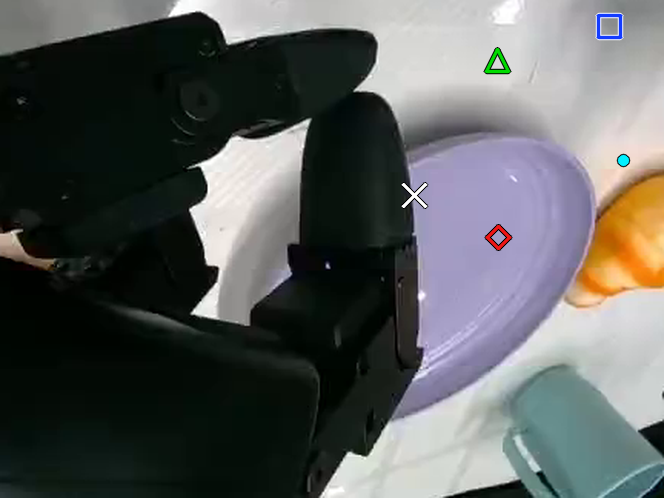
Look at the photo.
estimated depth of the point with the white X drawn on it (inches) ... 11.0
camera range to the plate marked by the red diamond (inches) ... 12.8
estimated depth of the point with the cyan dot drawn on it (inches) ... 13.4
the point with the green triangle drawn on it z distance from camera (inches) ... 10.1
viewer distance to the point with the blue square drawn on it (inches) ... 10.7
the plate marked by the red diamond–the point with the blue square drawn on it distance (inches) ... 4.6
